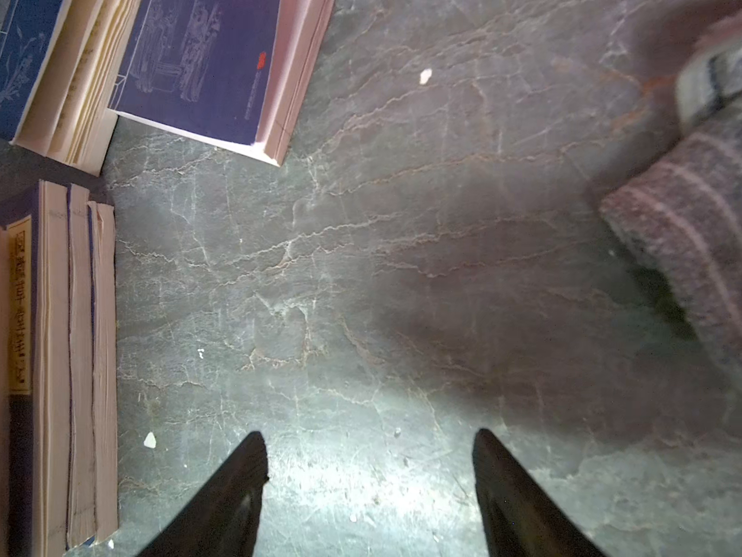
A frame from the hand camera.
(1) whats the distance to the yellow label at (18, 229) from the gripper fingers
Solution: 22.5 centimetres
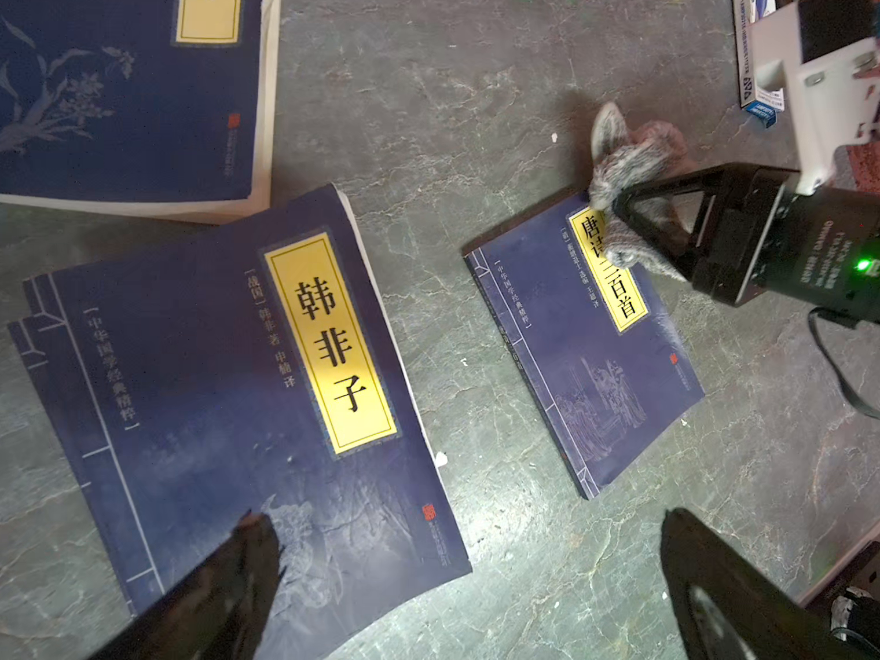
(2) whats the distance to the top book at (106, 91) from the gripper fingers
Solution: 24.5 centimetres
